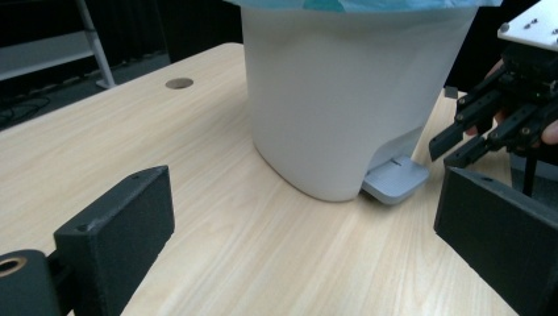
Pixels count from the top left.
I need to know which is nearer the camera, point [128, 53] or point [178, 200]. Point [178, 200] is nearer.
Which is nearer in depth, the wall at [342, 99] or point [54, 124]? I'd say the wall at [342, 99].
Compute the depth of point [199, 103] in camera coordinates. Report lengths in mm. Point [199, 103] sits about 457 mm away.
